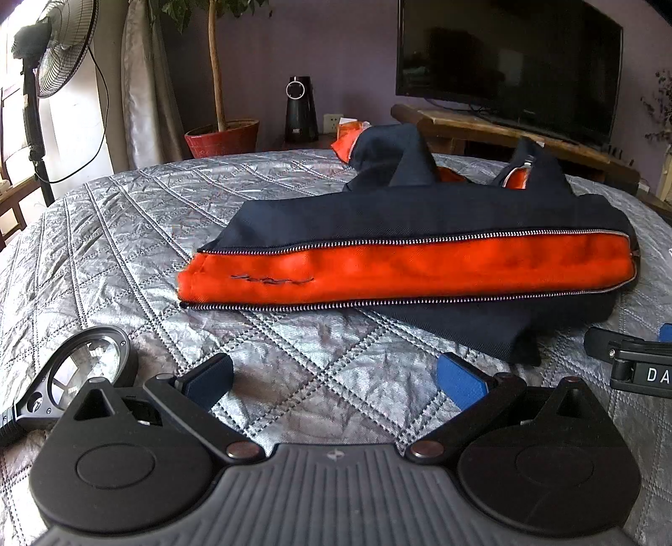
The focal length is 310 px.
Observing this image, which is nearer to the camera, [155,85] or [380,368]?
[380,368]

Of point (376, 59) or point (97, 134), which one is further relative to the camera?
point (376, 59)

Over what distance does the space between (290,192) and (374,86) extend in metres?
1.116

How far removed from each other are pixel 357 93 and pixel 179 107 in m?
0.754

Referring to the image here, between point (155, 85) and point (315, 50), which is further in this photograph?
point (315, 50)

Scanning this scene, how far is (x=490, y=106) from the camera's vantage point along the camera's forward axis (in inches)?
36.44

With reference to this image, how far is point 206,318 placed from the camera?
7.19 inches

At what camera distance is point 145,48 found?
2.236ft

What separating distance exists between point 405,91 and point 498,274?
1004 millimetres

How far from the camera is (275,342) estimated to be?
6.67 inches

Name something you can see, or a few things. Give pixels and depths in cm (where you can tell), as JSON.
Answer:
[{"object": "silver quilted bed cover", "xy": [125, 251], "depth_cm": 25.0}, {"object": "round black-rimmed lens", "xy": [84, 370], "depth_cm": 14.4}, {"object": "dark jacket", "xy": [420, 219]}]

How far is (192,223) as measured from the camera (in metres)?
0.285

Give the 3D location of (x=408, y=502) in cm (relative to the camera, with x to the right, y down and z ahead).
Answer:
(1.3, 3.9, 4.4)

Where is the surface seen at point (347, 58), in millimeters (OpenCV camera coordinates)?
(59, -942, 1064)

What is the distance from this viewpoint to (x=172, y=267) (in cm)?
22.8

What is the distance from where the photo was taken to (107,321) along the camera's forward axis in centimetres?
17.9

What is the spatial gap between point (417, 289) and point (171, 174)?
0.407 metres

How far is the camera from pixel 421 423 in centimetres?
12.7
